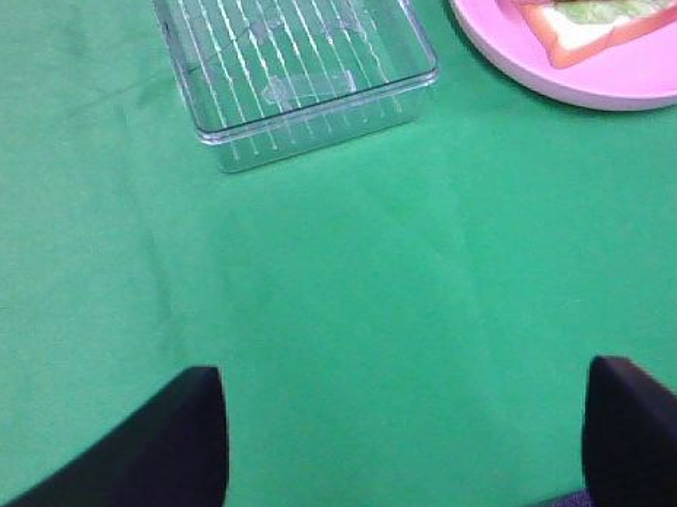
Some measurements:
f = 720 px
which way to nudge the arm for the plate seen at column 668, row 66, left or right The answer is right.
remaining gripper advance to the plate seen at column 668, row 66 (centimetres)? 36 cm ahead.
